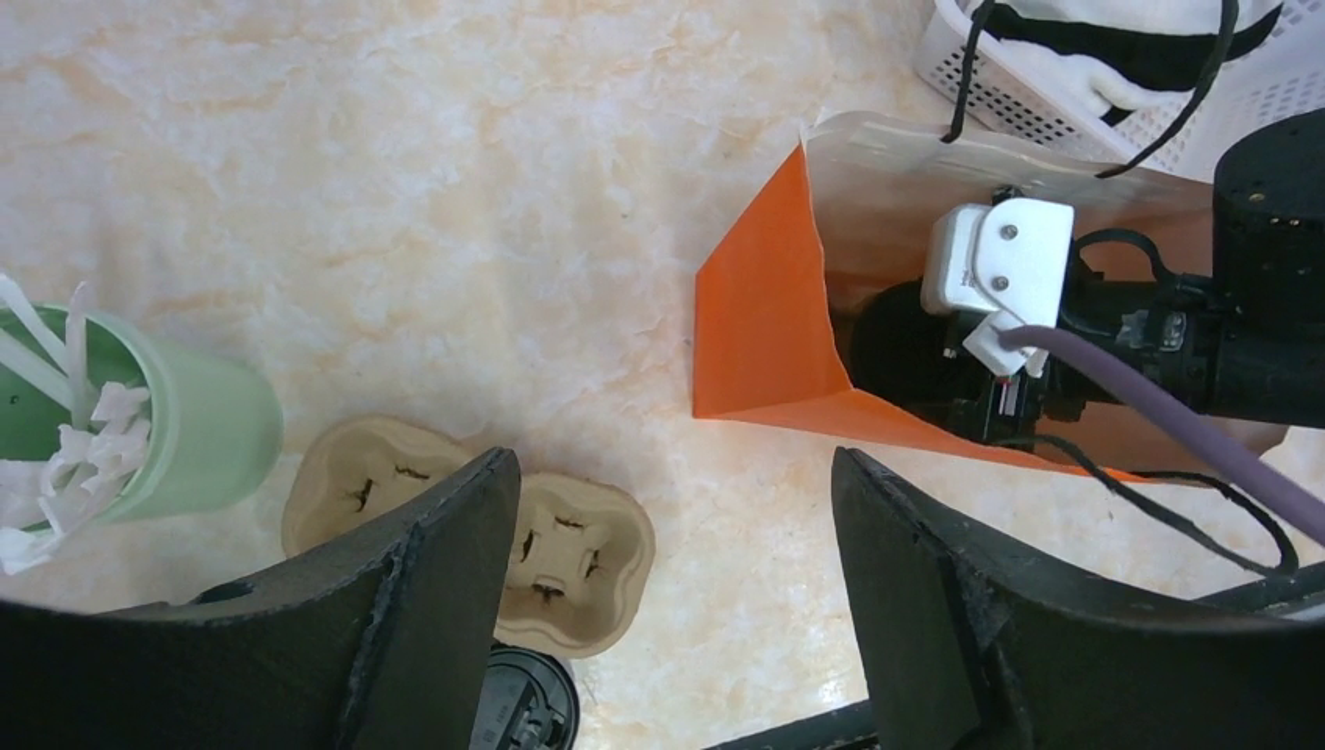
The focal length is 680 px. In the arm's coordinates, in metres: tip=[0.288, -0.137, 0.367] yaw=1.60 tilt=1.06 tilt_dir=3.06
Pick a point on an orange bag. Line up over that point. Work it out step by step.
Orange bag: at (875, 199)
Going straight down, the gripper lands at: (587, 485)
Error right in the picture ≈ 0.135 m
Error up in the picture ≈ 0.143 m
Picture right, in the arm's axes = (cos(yaw), sin(yaw)) = (cos(1.60), sin(1.60)) = (-0.029, 1.000)
Picture up, in the arm's axes = (-sin(yaw), cos(yaw)) = (-1.000, -0.029)
Move = error right * picture right + error up * picture up = 0.135 * (-0.029, 1.000) + 0.143 * (-1.000, -0.029) = (-0.147, 0.131) m
New position = tip + move = (0.288, -0.137) + (-0.147, 0.131) = (0.141, -0.006) m
Length of the move = sqrt((-0.147)^2 + 0.131^2) = 0.197 m
Already lined up (within 0.02 m)? 0.197 >= 0.02, so no
